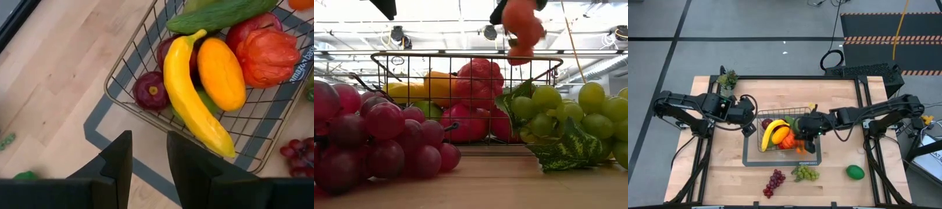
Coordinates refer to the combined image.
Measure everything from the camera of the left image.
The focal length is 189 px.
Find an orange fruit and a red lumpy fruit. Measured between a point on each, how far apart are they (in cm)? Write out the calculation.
Orange fruit: at (222, 73), depth ≈ 24.6 cm
Red lumpy fruit: at (267, 55), depth ≈ 23.2 cm
Gap in the image plane ≈ 5.3 cm
Depth gap = 24.6 − 23.2 = 1.4 cm
Distance = √(gap in the image plane² + depth gap²) = √(5.3² + 1.4²) = 5.5 cm
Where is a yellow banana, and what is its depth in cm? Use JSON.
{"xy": [194, 101], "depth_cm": 25.1}
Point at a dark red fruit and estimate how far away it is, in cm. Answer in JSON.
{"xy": [151, 90], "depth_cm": 28.5}
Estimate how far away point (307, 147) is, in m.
0.304
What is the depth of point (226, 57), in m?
0.251
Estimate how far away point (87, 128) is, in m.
0.365
